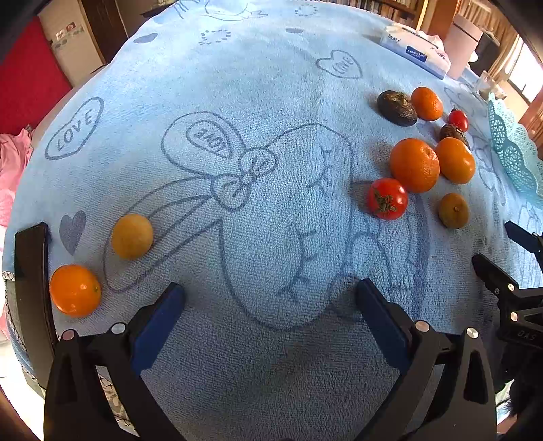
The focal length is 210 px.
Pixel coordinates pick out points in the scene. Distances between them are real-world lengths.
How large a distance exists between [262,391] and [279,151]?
14.8 centimetres

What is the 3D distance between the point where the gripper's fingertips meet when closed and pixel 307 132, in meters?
0.11

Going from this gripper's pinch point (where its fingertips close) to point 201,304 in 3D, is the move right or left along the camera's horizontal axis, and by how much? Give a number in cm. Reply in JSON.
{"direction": "left", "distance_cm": 3.6}

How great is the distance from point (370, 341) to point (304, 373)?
4.0 cm

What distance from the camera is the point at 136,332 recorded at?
0.198 ft

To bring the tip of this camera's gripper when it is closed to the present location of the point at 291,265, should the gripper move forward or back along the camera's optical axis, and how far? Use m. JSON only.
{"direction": "back", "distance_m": 0.022}

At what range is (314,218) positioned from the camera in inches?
4.63

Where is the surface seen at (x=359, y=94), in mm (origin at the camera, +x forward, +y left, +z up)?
(164, -89, 128)

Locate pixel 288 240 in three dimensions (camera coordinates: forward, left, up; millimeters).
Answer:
(113, -10, -9)

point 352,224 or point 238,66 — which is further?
point 238,66

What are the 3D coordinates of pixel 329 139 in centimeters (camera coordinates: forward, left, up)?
(14.1, -4.4, 6.3)

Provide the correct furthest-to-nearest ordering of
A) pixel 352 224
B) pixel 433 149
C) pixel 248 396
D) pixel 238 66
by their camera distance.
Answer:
pixel 238 66 → pixel 433 149 → pixel 352 224 → pixel 248 396

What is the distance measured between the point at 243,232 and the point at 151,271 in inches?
2.39

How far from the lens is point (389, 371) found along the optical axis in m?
0.09

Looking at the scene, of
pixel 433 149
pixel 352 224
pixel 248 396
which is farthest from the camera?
pixel 433 149

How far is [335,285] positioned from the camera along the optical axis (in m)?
0.10

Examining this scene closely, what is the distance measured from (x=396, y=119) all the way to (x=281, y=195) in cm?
13.4

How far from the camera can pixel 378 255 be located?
11.0 cm

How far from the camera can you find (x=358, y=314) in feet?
0.32

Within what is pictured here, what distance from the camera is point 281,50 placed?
0.628ft

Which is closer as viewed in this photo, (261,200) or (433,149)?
(261,200)

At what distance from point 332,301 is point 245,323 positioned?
0.154 ft

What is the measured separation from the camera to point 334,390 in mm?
84

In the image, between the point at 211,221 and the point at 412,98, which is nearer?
the point at 211,221

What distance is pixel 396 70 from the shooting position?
0.19 m

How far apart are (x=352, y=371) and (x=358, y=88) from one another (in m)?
0.24

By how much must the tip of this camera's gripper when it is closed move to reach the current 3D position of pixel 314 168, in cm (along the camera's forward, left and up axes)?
(0.1, -2.9, 7.1)
